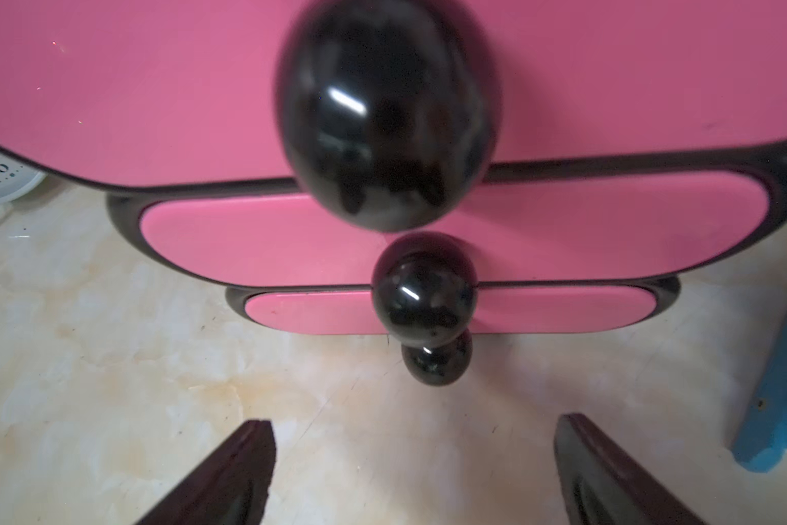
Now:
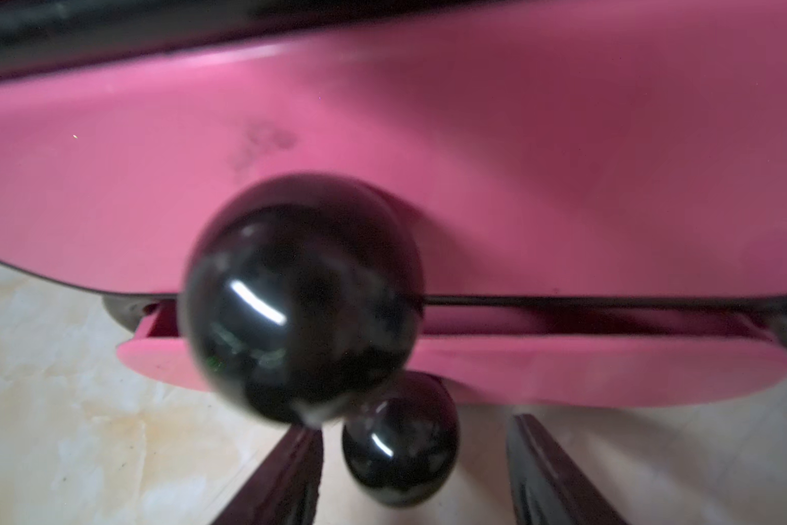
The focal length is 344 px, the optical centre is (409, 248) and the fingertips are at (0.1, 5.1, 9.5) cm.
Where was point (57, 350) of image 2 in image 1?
[138, 340]
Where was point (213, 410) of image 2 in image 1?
[289, 373]
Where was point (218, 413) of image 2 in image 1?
[294, 374]
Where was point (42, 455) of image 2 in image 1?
[154, 418]
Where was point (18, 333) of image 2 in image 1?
[95, 329]
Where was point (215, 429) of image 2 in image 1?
[294, 386]
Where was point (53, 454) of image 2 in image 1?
[163, 416]
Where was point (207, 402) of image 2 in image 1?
[283, 366]
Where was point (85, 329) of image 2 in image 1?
[159, 321]
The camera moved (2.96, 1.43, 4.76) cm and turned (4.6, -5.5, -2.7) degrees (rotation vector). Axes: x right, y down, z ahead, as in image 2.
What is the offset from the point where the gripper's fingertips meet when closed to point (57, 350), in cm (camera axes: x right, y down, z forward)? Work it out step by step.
Same point in image 1: (138, 340)
Lens distortion: small
With the camera's turn undone = (138, 340) rotated by (-4.6, 5.5, 2.7) degrees = (178, 351)
Disparity in x = 178 - 57 = 121 px
Pixels from centre = 178 - 409 = -231 px
Depth = (focal length * move right - pixels from centre * move ahead) / disparity = (344 * 2.96 - (-231) * 4.76) / 121 = (1018.24 - (-1099.56)) / 121 = 2117.8 / 121 = 17.5 cm
Right of the camera ≈ -18.0 cm
Down from the camera ≈ 4.9 cm
From the fingertips = (right, down, depth) - fingertips = (-18.0, 4.9, 17.5) - (0.1, 5.1, 9.5) = (-18.1, -0.2, 8.0) cm
Between the fingers? no
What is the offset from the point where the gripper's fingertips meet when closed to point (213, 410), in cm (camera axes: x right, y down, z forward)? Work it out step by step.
Same point in image 1: (289, 373)
Lens distortion: small
With the camera's turn undone = (289, 373) rotated by (-4.6, 5.5, 2.7) degrees = (315, 396)
Disparity in x = 315 - 213 = 102 px
Pixels from centre = 315 - 409 = -94 px
Depth = (focal length * move right - pixels from centre * move ahead) / disparity = (344 * 2.96 - (-94) * 4.76) / 102 = (1018.24 - (-447.44)) / 102 = 1465.68 / 102 = 14.4 cm
Right of the camera ≈ -8.2 cm
Down from the camera ≈ 6.3 cm
From the fingertips = (right, down, depth) - fingertips = (-8.2, 6.3, 14.4) - (0.1, 5.1, 9.5) = (-8.3, 1.2, 4.9) cm
Between the fingers? no
